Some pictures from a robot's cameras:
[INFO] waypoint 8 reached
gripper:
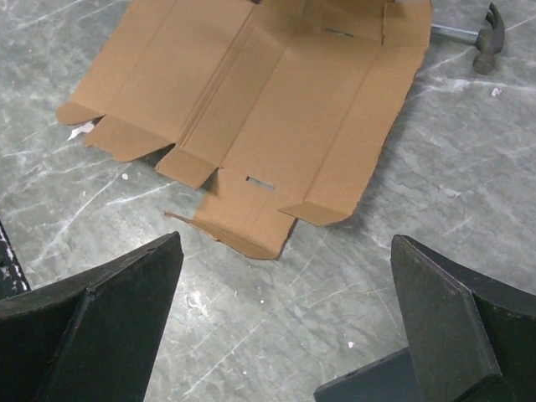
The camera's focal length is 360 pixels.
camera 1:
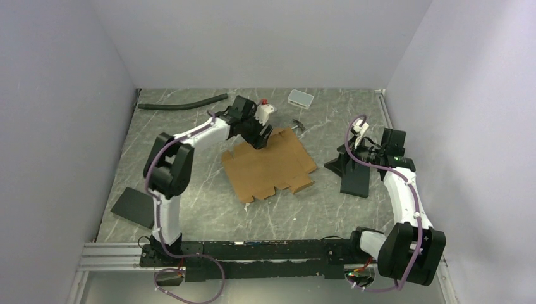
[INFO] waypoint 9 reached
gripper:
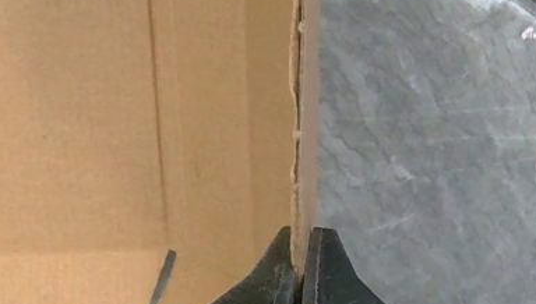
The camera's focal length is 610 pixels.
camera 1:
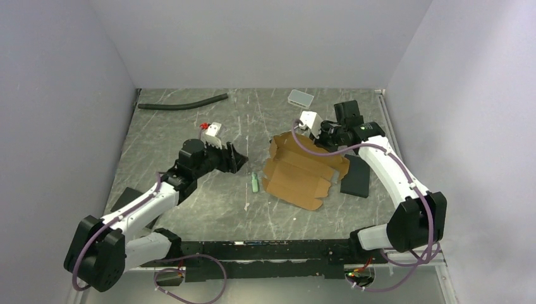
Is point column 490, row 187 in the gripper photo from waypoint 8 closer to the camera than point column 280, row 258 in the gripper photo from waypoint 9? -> no
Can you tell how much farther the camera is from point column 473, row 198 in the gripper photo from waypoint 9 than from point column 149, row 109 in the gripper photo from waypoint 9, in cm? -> about 6.6 cm
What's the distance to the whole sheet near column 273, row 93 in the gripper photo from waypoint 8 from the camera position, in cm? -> about 36.1 cm
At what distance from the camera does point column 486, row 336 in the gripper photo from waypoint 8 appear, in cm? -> about 7.1 cm
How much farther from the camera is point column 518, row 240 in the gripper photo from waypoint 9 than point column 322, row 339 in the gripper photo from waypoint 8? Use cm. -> 5.6 cm
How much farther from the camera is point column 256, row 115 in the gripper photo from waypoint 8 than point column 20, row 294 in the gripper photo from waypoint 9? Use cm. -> 7.0 cm
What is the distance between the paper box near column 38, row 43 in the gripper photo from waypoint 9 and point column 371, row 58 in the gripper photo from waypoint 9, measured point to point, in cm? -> about 15.5 cm
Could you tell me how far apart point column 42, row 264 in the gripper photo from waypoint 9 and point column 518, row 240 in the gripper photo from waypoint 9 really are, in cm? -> about 25.5 cm
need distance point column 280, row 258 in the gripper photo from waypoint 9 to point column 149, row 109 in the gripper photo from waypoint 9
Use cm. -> about 16.3 cm
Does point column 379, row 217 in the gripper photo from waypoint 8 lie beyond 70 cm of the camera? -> no
